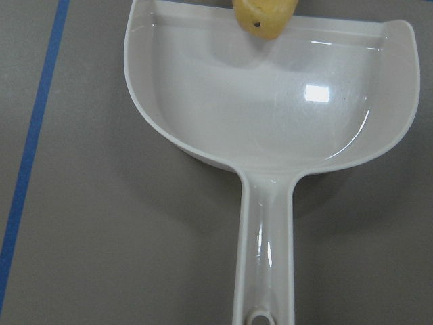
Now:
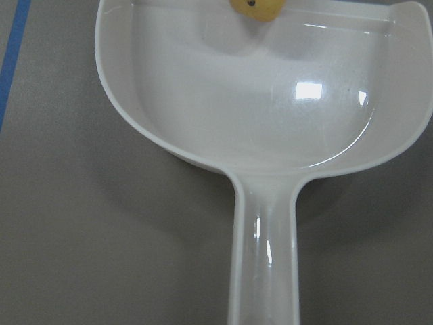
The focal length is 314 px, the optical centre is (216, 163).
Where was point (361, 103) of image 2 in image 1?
[356, 110]
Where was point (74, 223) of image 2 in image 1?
[102, 213]
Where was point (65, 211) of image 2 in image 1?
[95, 203]
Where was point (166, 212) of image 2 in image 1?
[182, 204]
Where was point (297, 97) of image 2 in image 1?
[298, 105]
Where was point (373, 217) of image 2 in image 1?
[367, 209]
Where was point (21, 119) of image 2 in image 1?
[57, 124]
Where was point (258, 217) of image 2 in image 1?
[262, 204]
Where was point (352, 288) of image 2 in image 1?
[348, 272]
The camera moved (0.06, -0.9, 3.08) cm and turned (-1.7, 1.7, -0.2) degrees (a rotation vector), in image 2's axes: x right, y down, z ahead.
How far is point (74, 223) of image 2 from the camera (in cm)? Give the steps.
Match in image 1: (102, 213)
Lens distortion: small
Without the rotation = (102, 213) rotated by (1.7, -1.7, 0.2) degrees = (92, 204)
Parallax in y = 204 − 223 = -19 px
Pixels from centre = 204 − 163 = 41 px
Depth = (focal length × move down − pixels from centre × move ahead) / parallax = (314 × (-0.9) − 41 × 3.08) / (-19) = (-282.6 − 126.28) / (-19) = -408.88 / (-19) = 21.5 cm
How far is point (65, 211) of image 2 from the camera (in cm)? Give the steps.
Match in image 1: (95, 203)
Lens distortion: small
Without the rotation = (95, 203) rotated by (1.7, -1.7, 0.2) degrees = (84, 194)
Parallax in x = 84 − 65 = 19 px
Pixels from centre = 84 − 216 = -132 px
Depth = (focal length × move right − pixels from centre × move ahead) / parallax = (314 × 0.06 − (-132) × 3.08) / 19 = (18.84 − (-406.56)) / 19 = 425.4 / 19 = 22.4 cm
